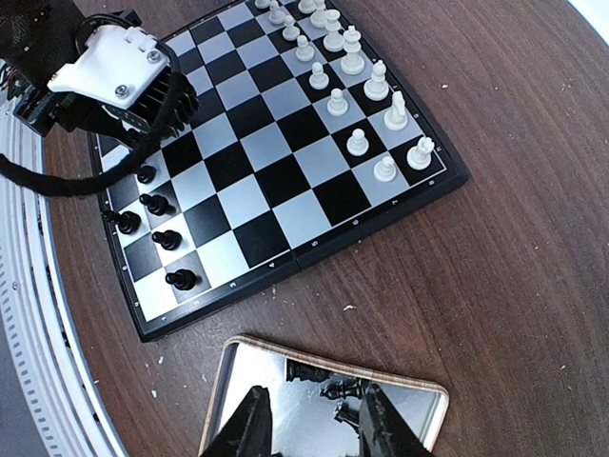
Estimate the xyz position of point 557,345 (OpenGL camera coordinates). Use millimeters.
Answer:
(205, -98, -200)

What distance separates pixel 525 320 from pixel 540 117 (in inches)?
7.25

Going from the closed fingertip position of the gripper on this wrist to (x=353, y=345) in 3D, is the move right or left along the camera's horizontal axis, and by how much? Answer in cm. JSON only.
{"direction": "right", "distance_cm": 3.0}

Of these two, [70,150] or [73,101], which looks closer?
[73,101]

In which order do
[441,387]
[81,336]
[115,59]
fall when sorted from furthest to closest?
[81,336] → [441,387] → [115,59]

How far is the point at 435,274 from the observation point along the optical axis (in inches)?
8.82

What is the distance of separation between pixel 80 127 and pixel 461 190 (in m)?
0.278

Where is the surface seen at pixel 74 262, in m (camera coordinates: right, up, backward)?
(-0.230, -0.035, -0.258)

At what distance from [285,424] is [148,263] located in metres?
0.163

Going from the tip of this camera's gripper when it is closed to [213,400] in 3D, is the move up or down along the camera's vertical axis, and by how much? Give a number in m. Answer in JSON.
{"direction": "down", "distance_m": 0.076}

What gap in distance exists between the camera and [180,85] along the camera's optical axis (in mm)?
137

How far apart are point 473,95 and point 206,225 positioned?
252 millimetres

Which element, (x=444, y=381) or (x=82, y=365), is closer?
(x=444, y=381)

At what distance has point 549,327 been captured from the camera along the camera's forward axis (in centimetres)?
20.4

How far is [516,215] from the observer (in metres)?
0.225

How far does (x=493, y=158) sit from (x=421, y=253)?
0.105m

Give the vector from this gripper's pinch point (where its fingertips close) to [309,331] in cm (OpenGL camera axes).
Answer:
(-0.1, -2.2, -13.4)

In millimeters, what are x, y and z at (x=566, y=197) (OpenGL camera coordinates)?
(227, 25, -222)

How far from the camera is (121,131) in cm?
20.7

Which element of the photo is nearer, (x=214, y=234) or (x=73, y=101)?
(x=73, y=101)

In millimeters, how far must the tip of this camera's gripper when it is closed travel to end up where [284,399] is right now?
146

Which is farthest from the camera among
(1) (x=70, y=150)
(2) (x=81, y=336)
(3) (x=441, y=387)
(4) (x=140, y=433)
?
(1) (x=70, y=150)

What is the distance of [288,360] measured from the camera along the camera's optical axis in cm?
20.7

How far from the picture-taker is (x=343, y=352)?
0.220 metres

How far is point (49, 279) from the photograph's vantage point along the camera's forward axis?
0.260 metres

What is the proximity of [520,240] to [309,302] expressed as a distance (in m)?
0.175

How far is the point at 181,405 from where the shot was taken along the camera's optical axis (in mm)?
223
